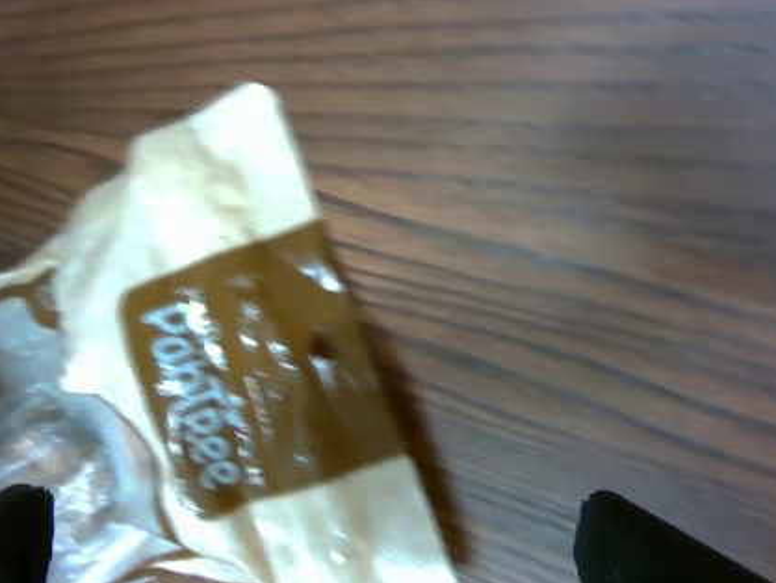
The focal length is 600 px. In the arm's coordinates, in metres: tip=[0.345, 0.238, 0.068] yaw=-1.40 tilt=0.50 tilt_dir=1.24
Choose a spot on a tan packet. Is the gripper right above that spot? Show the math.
Tan packet: at (194, 299)
Where the gripper would land: (440, 378)
Error right in the picture: about -0.068 m
Error up in the picture: about 0.019 m
Picture right, in the arm's axes = (cos(yaw), sin(yaw)) = (cos(-1.40), sin(-1.40)) = (0.170, -0.985)
Picture up, in the arm's axes = (-sin(yaw), cos(yaw)) = (0.985, 0.170)
Move = error right * picture right + error up * picture up = -0.068 * (0.170, -0.985) + 0.019 * (0.985, 0.170) = (0.007, 0.070) m
Goal = tip + move = (0.345, 0.238) + (0.007, 0.070) = (0.352, 0.308) m
Length of the move = sqrt(0.007^2 + 0.070^2) = 0.070 m
Lined up (within 0.02 m)? 0.070 >= 0.02, so no
